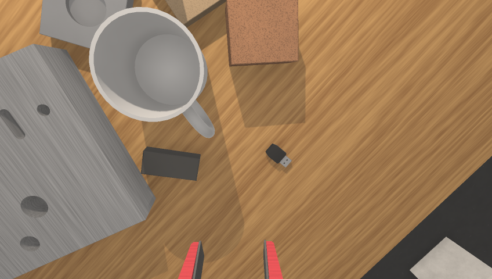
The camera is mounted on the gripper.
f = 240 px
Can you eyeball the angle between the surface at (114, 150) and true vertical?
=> 0°
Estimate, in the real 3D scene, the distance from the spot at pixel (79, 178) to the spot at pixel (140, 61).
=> 5 inches
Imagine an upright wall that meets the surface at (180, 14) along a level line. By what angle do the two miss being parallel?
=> 90°
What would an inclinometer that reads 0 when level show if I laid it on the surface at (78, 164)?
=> 0°
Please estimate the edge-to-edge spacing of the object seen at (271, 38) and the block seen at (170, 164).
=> 4 inches
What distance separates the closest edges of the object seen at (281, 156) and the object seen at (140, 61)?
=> 3 inches
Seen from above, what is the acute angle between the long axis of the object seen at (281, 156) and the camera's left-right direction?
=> 41°
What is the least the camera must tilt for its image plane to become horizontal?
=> 16°
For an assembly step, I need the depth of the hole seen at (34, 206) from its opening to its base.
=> 1 inch
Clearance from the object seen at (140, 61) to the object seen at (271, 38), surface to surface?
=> 1 inch
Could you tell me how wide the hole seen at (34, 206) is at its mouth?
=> 1 inch
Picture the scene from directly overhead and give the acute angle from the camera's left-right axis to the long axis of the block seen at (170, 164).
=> 11°
